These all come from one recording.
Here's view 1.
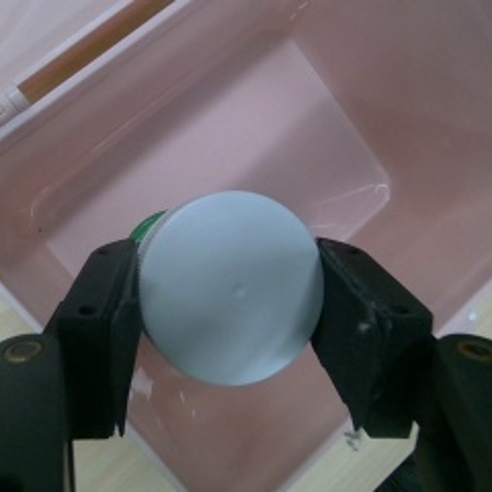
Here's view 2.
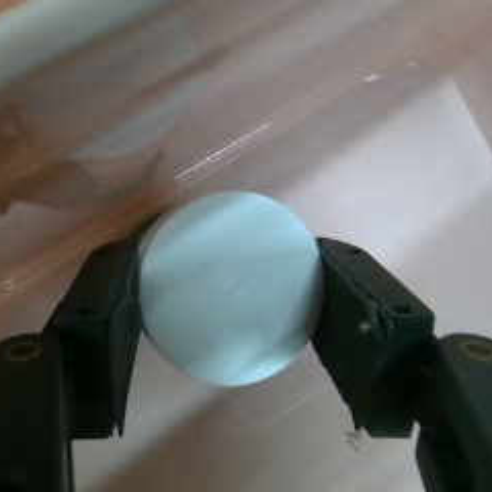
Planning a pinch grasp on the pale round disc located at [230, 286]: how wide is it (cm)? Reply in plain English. Looks like 3.8 cm.
